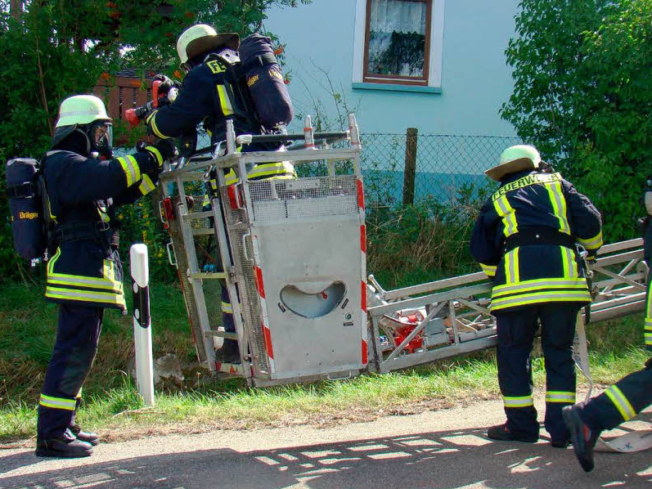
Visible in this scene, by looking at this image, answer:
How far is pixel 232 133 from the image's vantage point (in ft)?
13.9

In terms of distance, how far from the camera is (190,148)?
5100mm

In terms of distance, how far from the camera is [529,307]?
439 cm

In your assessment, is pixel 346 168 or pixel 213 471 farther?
pixel 346 168

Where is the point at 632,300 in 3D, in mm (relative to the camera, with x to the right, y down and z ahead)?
(2143, 392, 5499)

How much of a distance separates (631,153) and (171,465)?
19.1 feet

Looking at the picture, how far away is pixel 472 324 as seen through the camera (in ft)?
18.2

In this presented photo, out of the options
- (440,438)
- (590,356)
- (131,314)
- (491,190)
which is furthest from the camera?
(491,190)

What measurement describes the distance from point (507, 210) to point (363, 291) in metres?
0.96

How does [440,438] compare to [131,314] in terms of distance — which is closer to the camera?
[440,438]

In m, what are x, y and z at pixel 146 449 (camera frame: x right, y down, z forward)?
(-1.01, 1.15, 4.56)

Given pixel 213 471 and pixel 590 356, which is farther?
pixel 590 356

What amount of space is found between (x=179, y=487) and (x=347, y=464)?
879 millimetres

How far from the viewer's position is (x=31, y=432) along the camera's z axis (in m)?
4.98

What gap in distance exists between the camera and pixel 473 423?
4.98 meters

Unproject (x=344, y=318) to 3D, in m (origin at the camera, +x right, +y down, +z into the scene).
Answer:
(0.10, 0.40, 4.34)

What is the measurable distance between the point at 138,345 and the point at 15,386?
229cm

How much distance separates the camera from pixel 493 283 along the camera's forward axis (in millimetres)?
4662

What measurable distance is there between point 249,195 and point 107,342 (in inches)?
151

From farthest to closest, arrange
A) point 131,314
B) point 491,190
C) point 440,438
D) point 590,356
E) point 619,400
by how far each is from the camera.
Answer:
1. point 491,190
2. point 131,314
3. point 590,356
4. point 440,438
5. point 619,400

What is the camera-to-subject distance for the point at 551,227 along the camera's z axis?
14.4 ft

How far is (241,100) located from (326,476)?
87.8 inches

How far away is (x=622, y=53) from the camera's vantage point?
7752 mm
